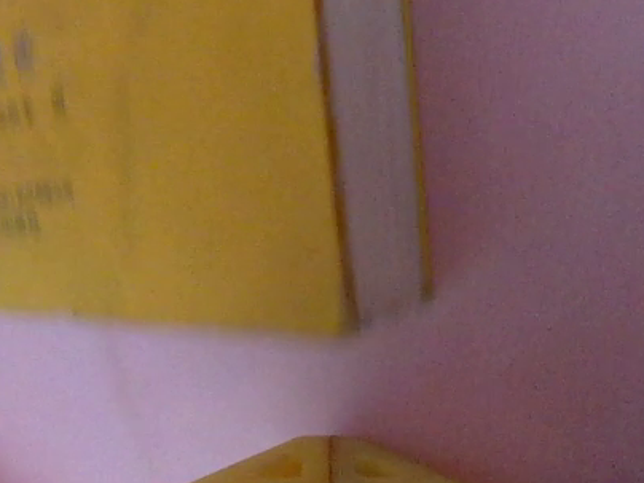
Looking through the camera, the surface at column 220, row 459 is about 107 mm away.
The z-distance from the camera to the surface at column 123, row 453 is 122 mm.
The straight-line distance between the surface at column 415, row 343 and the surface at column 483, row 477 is 19 mm.
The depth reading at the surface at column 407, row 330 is 81 mm.
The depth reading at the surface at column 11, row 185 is 96 mm.
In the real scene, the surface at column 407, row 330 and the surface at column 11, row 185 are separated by 64 mm, point to point.
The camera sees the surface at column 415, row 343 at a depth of 81 mm.
